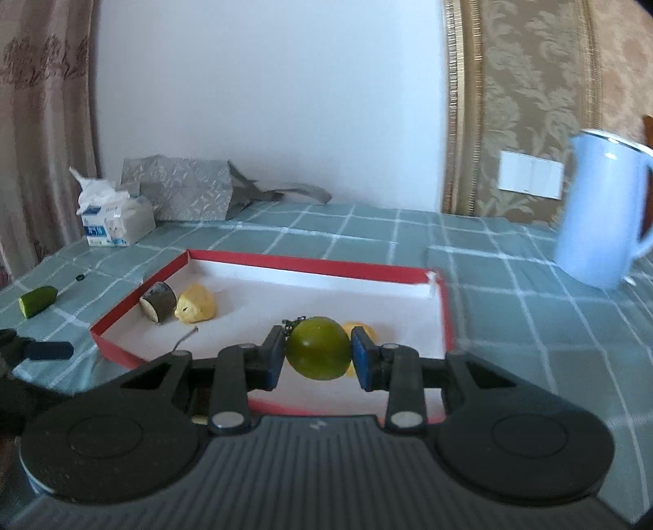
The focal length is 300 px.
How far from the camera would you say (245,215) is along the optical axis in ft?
1.946

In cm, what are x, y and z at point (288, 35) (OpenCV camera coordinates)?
(-7.5, -59.4, 64.9)

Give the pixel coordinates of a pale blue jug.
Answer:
(600,212)

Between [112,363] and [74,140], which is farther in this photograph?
[74,140]

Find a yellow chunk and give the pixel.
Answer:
(197, 309)

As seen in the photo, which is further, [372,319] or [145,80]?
[145,80]

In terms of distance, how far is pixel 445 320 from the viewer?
0.248 m

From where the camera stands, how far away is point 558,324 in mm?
267

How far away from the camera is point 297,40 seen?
2.133 feet

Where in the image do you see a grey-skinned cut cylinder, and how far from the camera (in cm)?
(158, 307), 28.7 cm

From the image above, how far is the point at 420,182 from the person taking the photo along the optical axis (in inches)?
28.92

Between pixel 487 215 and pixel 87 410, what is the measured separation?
750 mm

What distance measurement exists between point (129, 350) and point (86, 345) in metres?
0.066

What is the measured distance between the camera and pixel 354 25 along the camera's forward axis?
1.962 feet

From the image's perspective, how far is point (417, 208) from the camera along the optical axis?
76.4 centimetres

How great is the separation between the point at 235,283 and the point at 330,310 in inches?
5.04

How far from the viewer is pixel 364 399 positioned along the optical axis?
0.214m

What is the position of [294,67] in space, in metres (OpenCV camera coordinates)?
(-0.057, -0.505, 0.687)

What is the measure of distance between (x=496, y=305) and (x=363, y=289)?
0.535 feet

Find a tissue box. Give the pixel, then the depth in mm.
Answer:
[116,224], 466 mm

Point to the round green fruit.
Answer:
(318, 347)

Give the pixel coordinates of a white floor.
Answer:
(401, 312)

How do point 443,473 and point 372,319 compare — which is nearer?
point 443,473
